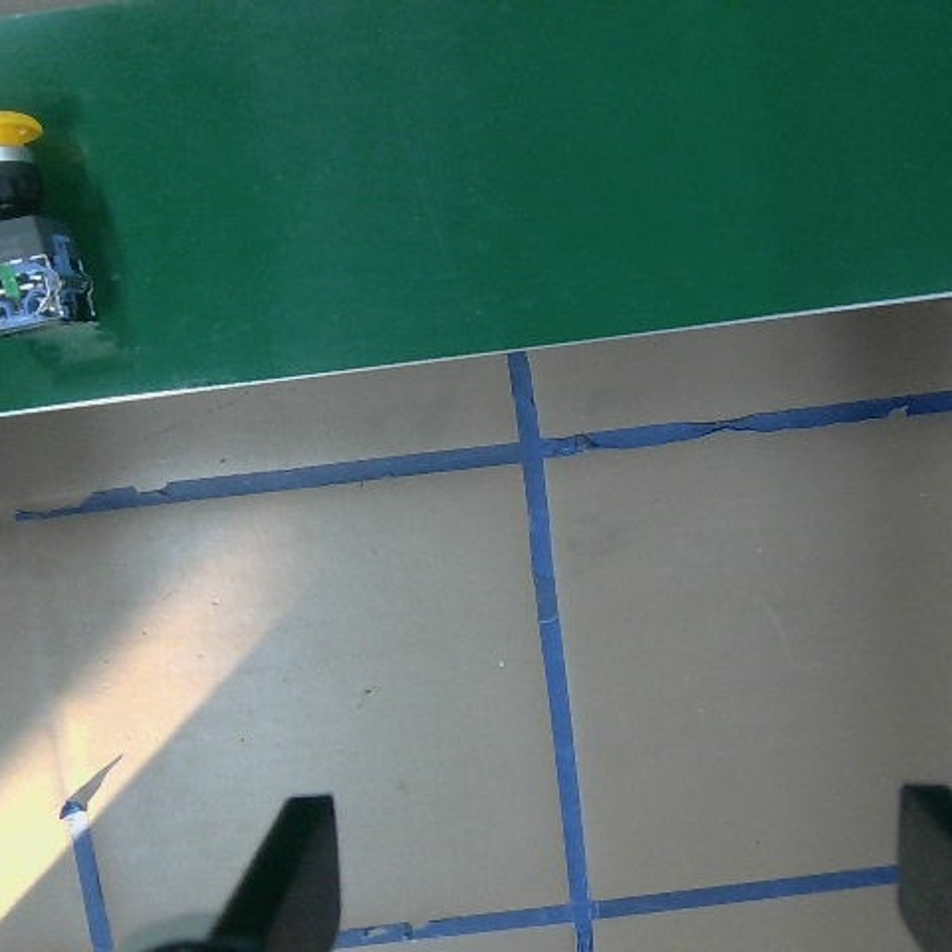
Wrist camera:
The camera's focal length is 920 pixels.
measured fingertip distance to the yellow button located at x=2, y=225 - 12.4 in
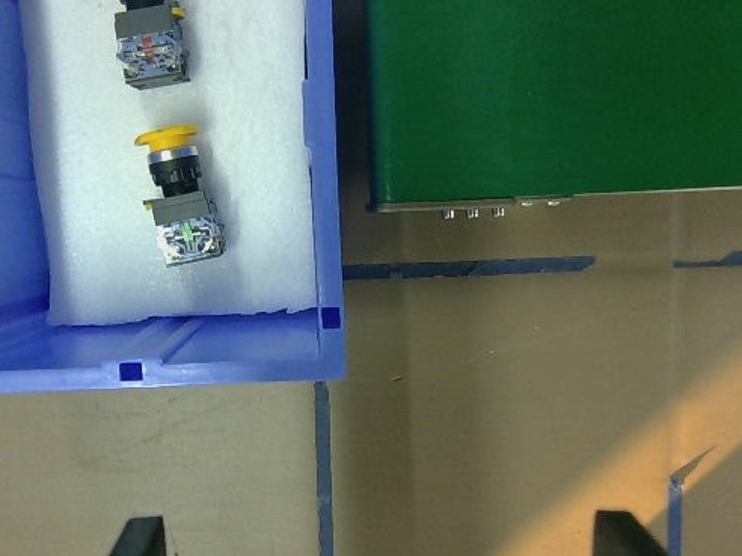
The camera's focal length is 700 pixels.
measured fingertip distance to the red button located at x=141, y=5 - 13.5 in
